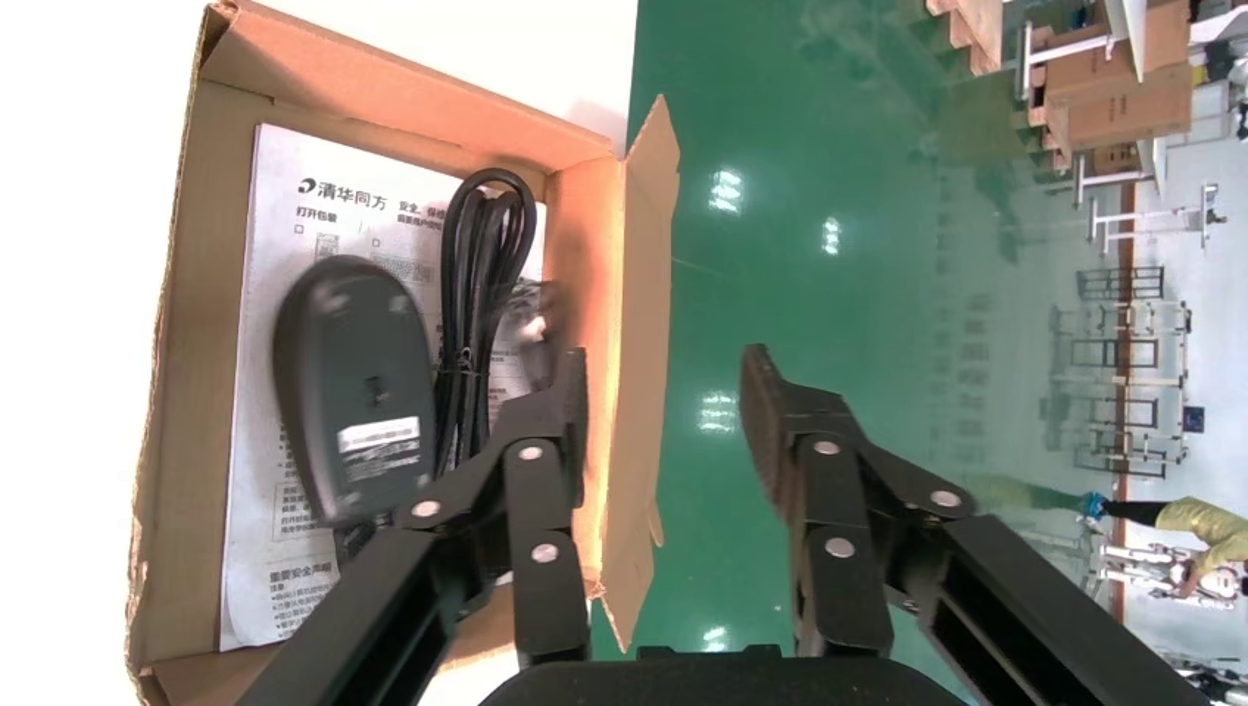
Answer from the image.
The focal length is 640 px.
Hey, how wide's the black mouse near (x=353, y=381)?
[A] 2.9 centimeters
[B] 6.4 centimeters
B
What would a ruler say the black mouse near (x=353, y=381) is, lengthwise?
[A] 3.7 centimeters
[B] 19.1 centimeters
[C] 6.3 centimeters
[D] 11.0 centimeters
D
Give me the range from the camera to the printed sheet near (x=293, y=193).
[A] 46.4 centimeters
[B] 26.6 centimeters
B
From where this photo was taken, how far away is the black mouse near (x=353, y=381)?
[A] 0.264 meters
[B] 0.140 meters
A
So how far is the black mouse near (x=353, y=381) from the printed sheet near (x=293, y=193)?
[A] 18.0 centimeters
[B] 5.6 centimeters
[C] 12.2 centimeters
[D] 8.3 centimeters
D
